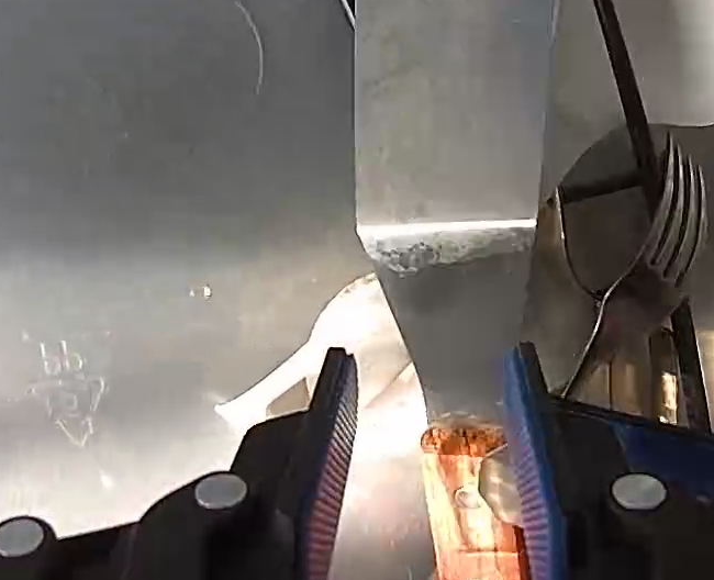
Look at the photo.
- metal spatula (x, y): x=450, y=113
